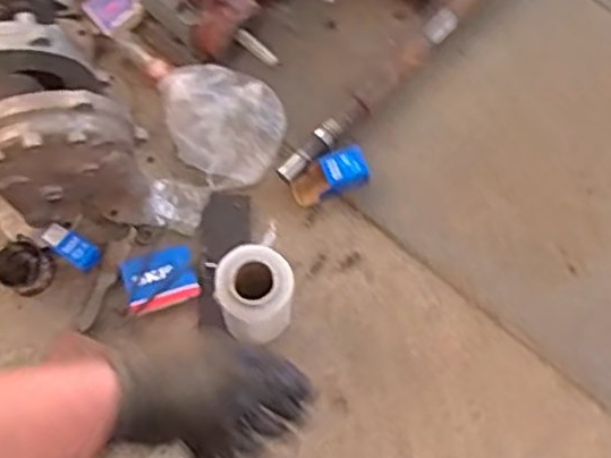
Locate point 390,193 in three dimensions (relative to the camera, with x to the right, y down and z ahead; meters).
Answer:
(0.184, -0.077, 1.606)

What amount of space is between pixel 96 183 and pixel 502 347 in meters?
0.863

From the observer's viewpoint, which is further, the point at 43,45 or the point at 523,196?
the point at 523,196

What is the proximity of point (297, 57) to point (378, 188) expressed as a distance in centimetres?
37.1

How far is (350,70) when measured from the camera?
1677 mm

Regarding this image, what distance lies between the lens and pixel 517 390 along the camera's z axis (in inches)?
57.96

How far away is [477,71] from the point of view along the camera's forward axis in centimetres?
167.0

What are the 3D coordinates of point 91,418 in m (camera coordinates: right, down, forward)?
(-0.142, 0.126, 0.509)

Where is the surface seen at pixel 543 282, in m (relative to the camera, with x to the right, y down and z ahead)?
(0.493, 0.112, 1.533)

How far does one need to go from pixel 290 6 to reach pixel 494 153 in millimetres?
574

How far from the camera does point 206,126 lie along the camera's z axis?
63.79 inches

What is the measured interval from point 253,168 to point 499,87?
579mm

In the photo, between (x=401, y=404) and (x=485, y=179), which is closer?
(x=401, y=404)

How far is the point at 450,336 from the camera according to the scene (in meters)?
1.498

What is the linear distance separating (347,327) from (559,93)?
708 mm

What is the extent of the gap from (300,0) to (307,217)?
514 mm

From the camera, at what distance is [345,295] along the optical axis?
152.9 centimetres

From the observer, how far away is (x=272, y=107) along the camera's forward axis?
5.355 feet

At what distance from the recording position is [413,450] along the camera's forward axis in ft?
4.737

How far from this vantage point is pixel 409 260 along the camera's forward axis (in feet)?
5.107

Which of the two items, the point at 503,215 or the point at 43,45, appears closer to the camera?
the point at 43,45
